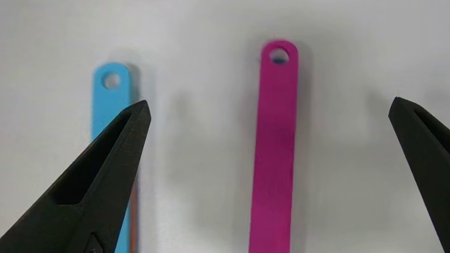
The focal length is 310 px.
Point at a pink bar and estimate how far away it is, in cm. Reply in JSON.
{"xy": [276, 119], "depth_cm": 15.4}
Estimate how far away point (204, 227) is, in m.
0.160
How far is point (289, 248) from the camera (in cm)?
14.6
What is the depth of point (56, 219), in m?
0.073
